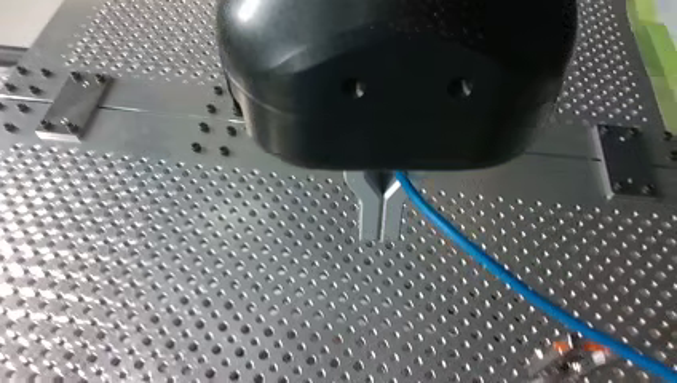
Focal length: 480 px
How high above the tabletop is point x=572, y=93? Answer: 0 millimetres
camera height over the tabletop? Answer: 415 millimetres
